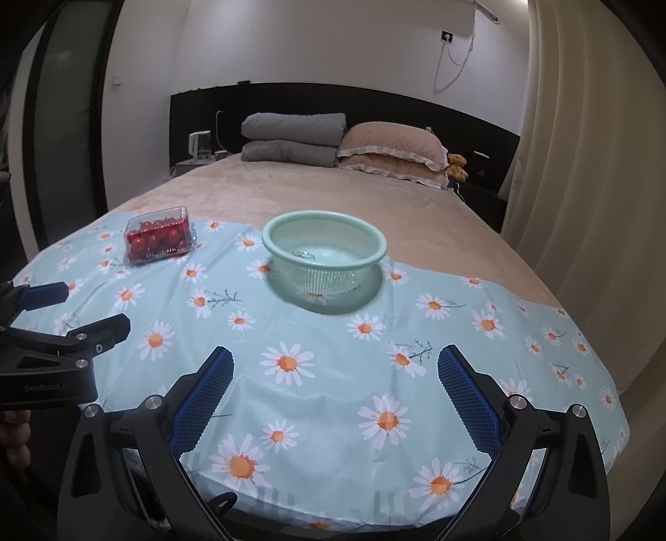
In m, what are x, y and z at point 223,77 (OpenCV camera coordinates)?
(-0.905, -1.673, 1.514)

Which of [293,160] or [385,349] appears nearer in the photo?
[385,349]

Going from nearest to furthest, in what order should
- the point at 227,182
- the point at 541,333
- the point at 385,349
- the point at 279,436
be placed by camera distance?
1. the point at 279,436
2. the point at 385,349
3. the point at 541,333
4. the point at 227,182

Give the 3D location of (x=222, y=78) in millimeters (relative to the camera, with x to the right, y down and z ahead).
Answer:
(-912, -1667, 1516)

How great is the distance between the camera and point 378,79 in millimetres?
1449

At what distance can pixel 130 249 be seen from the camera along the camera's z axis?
0.395m

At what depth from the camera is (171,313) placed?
1.029 ft

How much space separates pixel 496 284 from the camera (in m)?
0.481

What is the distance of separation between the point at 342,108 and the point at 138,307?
180.3cm

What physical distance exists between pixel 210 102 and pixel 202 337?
2.189 m

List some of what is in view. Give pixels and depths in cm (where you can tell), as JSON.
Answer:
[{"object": "basket", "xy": [325, 233], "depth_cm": 51.8}, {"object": "curtain", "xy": [583, 167]}]

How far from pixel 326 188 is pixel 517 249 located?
1257mm

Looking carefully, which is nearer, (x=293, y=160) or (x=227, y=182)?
(x=227, y=182)

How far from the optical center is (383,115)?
5.057ft

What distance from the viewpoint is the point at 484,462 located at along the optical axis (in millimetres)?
189

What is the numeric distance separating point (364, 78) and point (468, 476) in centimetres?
210.4

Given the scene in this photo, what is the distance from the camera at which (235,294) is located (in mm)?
380

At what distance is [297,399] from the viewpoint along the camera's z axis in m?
0.250
